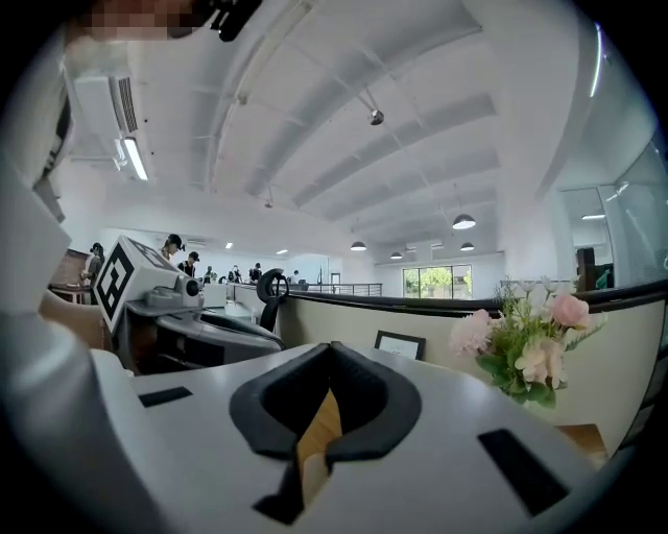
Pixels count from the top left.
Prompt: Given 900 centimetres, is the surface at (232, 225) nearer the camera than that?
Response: yes

